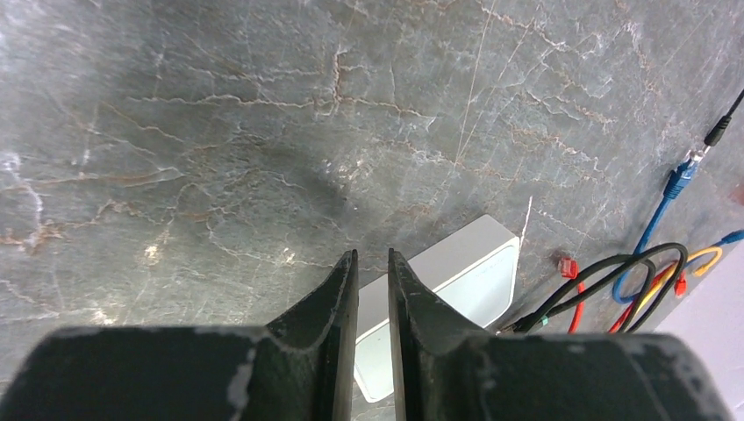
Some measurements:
To reach the red plug near [569, 267], the hand has to go right.
Moving straight along its axis, the tool tip reaches the level of the red plug near [569, 267] after 75 mm.
